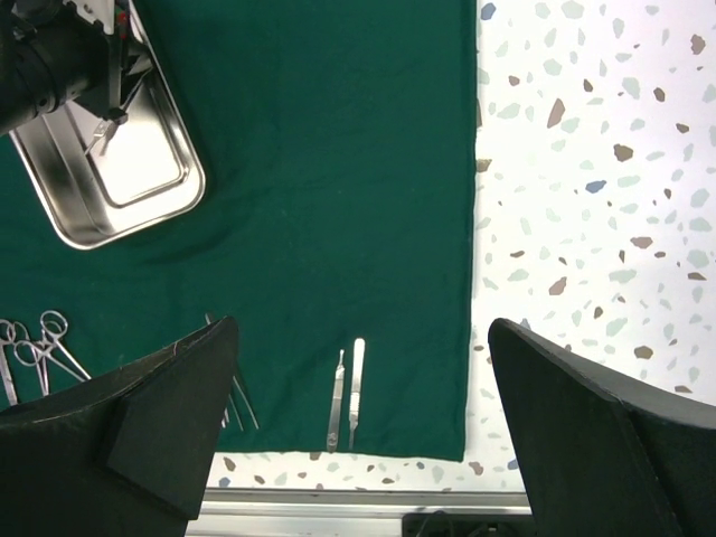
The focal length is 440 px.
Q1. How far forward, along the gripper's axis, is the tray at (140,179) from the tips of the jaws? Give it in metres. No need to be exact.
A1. 0.28m

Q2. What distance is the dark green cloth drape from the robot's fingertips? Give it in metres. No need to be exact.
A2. 0.33m

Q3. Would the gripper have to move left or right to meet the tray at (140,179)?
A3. left

